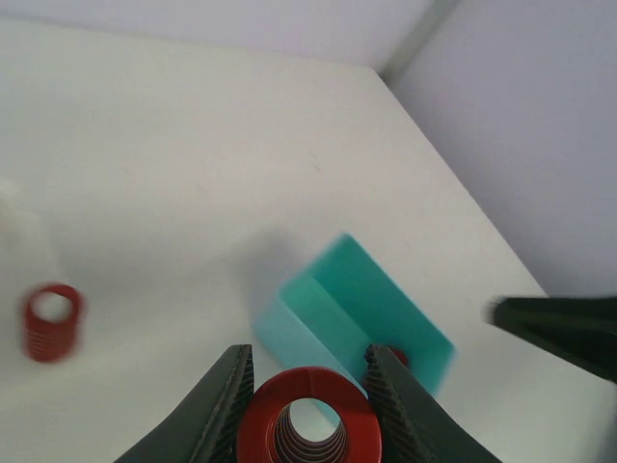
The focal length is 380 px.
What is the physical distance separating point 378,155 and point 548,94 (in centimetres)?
27.8

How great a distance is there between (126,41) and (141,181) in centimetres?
20.5

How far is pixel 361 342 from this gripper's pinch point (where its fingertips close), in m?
0.287

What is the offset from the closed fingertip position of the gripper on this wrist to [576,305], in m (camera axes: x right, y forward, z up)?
(0.101, 0.046, 0.008)

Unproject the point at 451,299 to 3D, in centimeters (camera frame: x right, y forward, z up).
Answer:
(18.2, 47.6, -8.0)

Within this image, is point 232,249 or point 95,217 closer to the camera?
point 95,217

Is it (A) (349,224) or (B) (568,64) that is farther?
(B) (568,64)

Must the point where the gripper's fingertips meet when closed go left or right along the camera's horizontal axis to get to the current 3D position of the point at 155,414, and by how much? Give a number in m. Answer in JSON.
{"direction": "left", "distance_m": 0.103}

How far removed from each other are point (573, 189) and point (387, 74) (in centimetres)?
40.6

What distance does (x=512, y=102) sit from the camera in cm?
61.1

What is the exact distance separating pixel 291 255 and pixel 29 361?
0.229 m

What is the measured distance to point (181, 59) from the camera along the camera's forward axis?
465 millimetres

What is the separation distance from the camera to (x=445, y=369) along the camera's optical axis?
1.009 ft

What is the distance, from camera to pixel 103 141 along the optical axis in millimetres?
348

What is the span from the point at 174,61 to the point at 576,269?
25.78 inches

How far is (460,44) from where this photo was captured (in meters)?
0.656

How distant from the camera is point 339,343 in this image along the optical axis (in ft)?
1.167

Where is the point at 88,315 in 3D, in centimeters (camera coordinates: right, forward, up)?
(-15.5, 26.5, -5.7)

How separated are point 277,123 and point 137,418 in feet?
1.209

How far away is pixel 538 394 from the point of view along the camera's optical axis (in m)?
0.459

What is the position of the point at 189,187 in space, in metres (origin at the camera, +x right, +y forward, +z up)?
(-0.115, 0.369, 0.047)

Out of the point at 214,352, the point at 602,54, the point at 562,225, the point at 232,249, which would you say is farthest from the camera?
the point at 562,225

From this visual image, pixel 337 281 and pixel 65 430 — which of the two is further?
pixel 337 281

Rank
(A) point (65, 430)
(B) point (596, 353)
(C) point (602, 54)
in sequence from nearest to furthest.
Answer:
(B) point (596, 353)
(A) point (65, 430)
(C) point (602, 54)

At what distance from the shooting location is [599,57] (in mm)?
520

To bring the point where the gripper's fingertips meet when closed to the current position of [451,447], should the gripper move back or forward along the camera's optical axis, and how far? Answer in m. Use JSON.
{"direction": "back", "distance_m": 0.043}

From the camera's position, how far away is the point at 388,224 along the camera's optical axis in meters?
0.496
